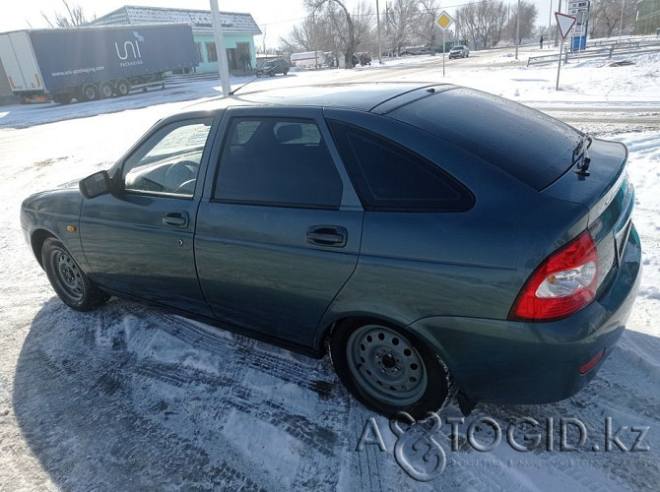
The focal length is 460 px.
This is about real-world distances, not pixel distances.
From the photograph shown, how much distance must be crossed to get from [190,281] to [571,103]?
1320 centimetres

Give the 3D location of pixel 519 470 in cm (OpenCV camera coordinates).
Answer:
(92, 109, 225)

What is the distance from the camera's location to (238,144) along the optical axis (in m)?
2.87

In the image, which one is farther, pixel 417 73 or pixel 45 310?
pixel 417 73

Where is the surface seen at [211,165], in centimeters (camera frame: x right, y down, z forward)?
(-75, -51, 292)

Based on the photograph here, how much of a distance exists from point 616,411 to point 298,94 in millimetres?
2626

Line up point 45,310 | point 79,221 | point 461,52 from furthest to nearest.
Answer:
point 461,52
point 45,310
point 79,221

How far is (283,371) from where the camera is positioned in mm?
3123

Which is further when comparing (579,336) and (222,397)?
(222,397)

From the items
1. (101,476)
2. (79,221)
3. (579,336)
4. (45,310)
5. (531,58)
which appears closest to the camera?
(579,336)

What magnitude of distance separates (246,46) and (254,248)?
173 ft

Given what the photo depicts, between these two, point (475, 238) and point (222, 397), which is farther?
point (222, 397)

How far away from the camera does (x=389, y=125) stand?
7.70ft

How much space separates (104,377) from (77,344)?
1.99 feet

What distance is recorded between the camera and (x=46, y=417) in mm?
2889

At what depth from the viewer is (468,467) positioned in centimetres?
230

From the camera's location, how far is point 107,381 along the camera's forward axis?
3.18 meters

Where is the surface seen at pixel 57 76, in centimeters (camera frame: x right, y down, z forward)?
(-1521, -949, 2589)

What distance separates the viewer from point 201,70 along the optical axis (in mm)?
47000

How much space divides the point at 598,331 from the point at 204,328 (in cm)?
275

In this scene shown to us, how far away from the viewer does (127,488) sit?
2.36 meters

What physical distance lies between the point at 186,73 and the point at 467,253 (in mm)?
48137

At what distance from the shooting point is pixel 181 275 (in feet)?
10.2
